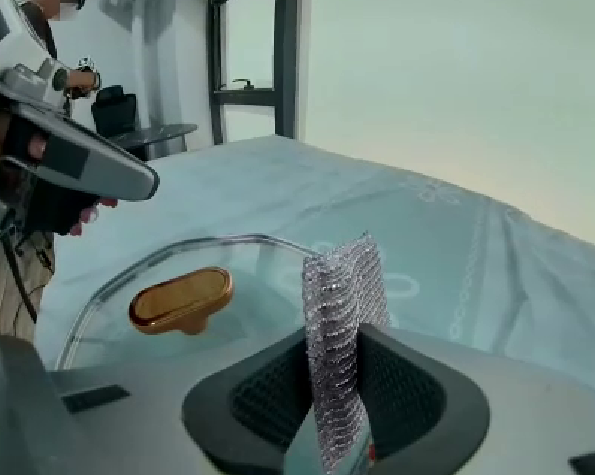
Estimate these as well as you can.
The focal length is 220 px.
Measured from the camera, is the spot at [507, 187] farther than the spot at [420, 227]? Yep.
What's the as-the-crow-flies distance from the spot at [507, 187] to the spot at [479, 212], in centimeters? Round it. 44
What's the front-to-back distance from the spot at [486, 350] to the spot at [480, 72], relative to the camera, in centimeters? Round it. 32
Determine whether the spot at [190, 79] or the spot at [479, 212] is closer to the camera. spot at [479, 212]
Say the depth of the spot at [238, 78]. Use centimeters. Round it. 143
How much is the distance from the spot at [480, 72] to the spot at [420, 227], in centimeters? Round it. 67
